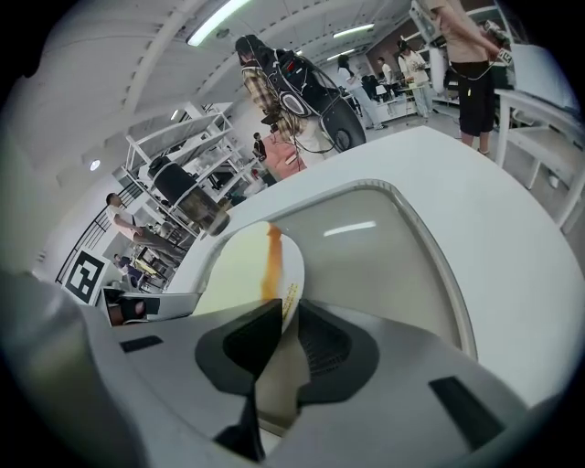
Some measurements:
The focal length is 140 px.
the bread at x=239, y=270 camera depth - 13.1 centimeters
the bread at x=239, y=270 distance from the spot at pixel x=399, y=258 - 14.7 centimeters
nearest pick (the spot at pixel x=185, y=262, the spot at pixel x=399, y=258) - the spot at pixel x=399, y=258
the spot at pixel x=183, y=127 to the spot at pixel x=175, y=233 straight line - 338.2 centimeters
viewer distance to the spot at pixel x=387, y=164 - 18.3 centimeters
